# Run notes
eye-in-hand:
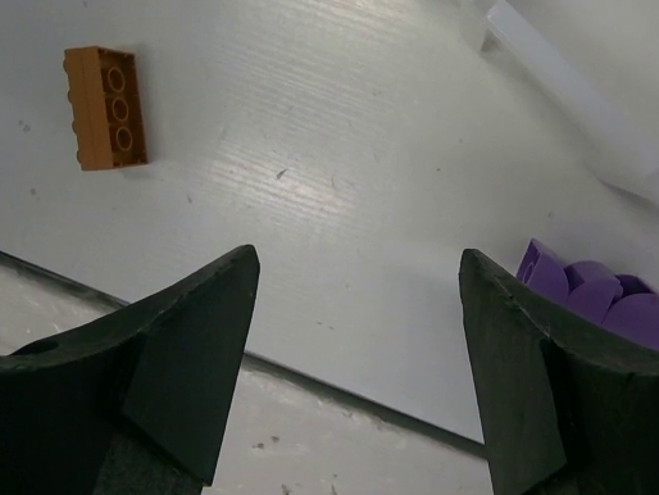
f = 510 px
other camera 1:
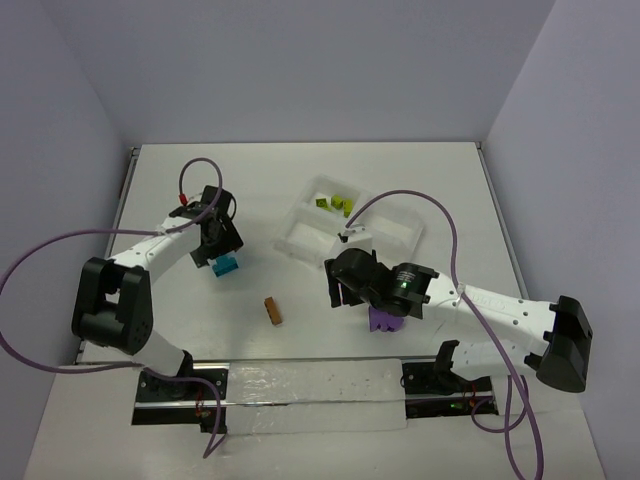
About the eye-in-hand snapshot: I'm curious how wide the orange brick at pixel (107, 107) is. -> About 3.5 cm.
